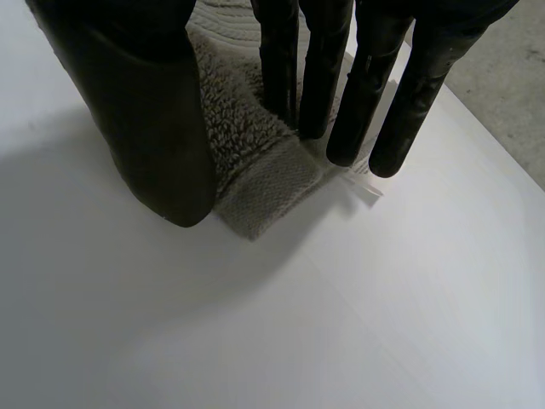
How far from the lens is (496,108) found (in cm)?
52.9

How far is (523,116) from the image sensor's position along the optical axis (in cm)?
51.4

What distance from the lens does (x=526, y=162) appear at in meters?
0.535

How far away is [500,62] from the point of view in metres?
0.504

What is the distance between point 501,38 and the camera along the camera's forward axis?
1.615 ft

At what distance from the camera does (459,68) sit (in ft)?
1.748

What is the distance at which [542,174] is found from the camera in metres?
0.529

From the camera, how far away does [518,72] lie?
0.497 meters

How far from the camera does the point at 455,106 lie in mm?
501
